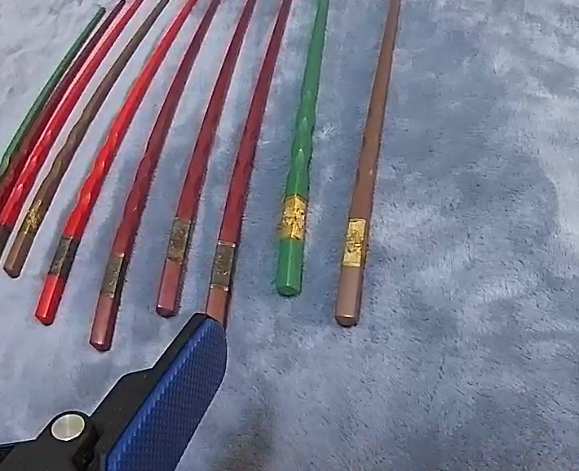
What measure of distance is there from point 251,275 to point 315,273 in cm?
2.4

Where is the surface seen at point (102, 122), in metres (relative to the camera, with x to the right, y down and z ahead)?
(-0.105, -0.056, 0.258)

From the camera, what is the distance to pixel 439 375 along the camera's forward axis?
151 millimetres

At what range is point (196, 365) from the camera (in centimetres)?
11.1

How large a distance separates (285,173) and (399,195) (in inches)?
1.93

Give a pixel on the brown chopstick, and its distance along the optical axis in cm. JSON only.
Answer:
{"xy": [373, 135], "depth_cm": 20.8}

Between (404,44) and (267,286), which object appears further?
(404,44)

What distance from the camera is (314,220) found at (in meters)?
0.194

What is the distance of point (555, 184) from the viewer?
0.576ft

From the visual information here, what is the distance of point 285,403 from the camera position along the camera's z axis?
159 millimetres

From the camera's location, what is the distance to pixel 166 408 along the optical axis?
0.313 feet

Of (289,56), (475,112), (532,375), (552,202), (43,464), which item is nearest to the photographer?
(43,464)

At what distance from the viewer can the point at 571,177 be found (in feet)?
0.576

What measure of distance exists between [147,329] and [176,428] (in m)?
0.091

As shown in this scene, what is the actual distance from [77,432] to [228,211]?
0.131 metres

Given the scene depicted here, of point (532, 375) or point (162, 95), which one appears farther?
point (162, 95)

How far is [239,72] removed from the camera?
0.832 feet

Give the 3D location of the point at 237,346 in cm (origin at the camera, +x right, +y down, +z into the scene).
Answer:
(-1.9, 3.8, 17.3)
